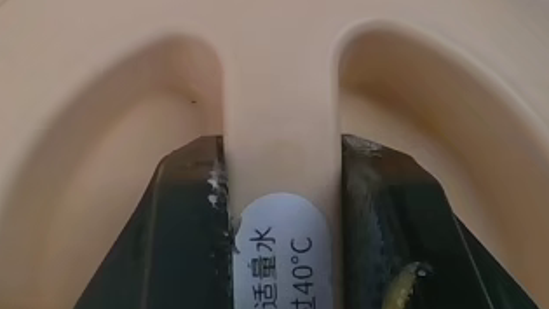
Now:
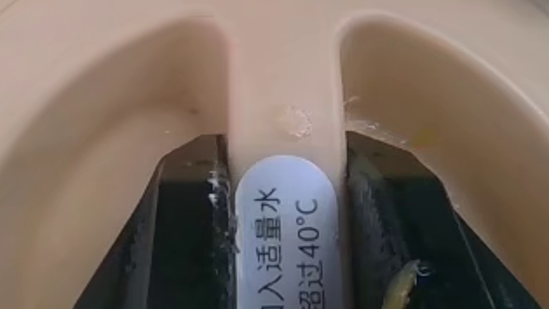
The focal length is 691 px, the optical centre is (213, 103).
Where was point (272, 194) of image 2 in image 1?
moved
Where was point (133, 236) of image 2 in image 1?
on the gripper
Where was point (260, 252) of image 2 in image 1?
moved
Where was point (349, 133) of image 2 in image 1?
moved
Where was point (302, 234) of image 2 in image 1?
moved
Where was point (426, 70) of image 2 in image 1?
moved
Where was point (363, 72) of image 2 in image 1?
moved
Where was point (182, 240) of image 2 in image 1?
on the gripper
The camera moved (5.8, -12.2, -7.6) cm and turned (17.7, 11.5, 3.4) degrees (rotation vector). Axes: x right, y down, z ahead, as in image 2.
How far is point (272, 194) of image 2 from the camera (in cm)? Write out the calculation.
Match in image 1: it moved, so can't triangulate
Depth by eye ≈ 8.4 cm
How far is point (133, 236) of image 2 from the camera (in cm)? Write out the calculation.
Match in image 1: it moves with the camera, so can't triangulate
Depth by eye ≈ 7.2 cm
